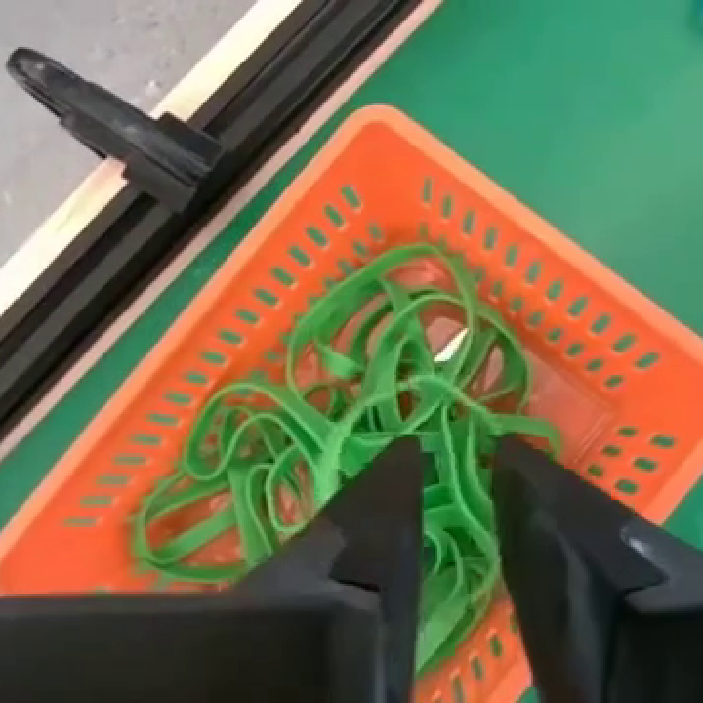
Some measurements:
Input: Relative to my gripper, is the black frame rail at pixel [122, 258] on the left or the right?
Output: Left, no doubt.
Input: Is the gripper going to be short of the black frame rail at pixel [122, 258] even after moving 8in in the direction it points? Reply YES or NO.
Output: NO
